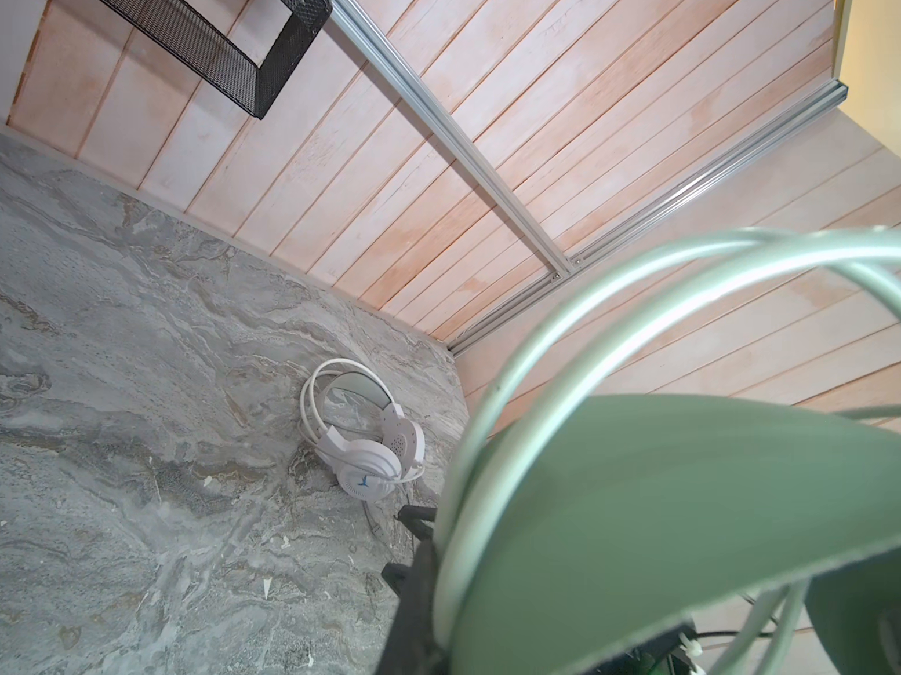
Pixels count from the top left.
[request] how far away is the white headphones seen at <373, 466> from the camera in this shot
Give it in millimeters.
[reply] That's 545 mm.
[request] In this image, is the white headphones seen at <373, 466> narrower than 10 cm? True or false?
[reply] False.
